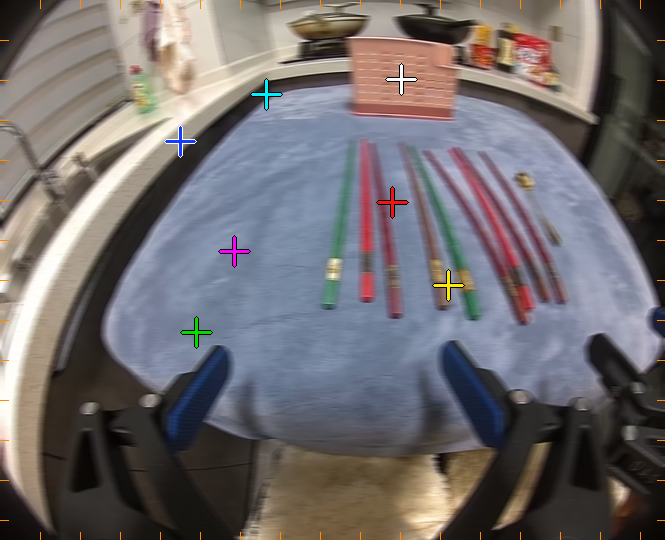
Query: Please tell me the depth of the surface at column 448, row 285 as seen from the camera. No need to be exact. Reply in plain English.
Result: That's 17 cm.
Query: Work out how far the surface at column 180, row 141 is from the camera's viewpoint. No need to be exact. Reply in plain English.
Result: Approximately 34 cm.
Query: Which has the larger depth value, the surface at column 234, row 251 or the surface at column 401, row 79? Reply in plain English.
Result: The surface at column 401, row 79 sits farther back.
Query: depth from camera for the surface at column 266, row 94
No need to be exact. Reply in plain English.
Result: It's 68 cm away.
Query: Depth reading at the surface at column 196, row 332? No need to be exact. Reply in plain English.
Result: It's 17 cm away.
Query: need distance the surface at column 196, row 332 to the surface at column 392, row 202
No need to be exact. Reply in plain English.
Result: About 20 cm.
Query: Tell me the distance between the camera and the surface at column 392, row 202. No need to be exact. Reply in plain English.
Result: It's roughly 23 cm from the lens.
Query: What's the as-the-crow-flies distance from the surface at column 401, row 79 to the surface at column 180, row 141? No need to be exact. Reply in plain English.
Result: They're about 38 cm apart.
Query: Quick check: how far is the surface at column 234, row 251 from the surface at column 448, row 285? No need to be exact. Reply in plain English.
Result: My estimate is 18 cm.
